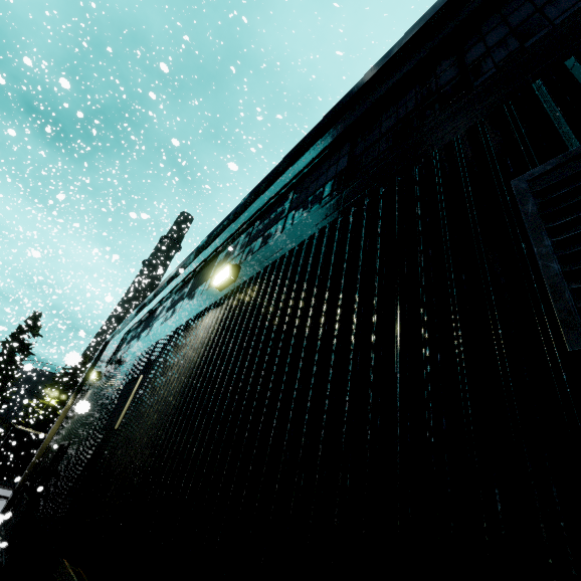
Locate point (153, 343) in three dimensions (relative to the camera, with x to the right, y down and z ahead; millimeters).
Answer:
(-3002, 1145, 6950)

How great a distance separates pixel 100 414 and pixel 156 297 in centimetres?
408

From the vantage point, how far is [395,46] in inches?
163

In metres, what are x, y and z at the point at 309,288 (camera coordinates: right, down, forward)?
(0.16, -0.02, 2.88)

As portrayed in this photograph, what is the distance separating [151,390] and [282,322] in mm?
3346

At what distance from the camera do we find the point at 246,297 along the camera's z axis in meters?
3.99

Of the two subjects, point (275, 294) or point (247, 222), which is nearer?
point (275, 294)

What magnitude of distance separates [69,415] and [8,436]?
31.9 m

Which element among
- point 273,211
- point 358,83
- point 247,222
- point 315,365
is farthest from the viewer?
point 247,222

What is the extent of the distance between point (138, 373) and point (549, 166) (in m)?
7.00

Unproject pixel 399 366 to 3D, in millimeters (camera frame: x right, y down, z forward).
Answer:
(570, 395, 1715)

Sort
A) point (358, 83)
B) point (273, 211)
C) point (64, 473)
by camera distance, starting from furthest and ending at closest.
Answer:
1. point (64, 473)
2. point (273, 211)
3. point (358, 83)

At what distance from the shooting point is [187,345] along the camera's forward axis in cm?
488

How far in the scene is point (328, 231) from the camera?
319cm

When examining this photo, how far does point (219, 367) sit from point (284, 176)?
144 inches

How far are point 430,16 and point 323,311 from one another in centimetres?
386

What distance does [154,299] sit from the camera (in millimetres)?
10604

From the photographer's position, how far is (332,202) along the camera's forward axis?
137 inches

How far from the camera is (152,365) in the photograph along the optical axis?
5.96 m

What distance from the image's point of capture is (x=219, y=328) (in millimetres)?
4164

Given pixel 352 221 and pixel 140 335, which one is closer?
pixel 352 221

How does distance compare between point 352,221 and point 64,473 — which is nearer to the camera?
point 352,221

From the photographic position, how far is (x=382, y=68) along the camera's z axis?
4273mm
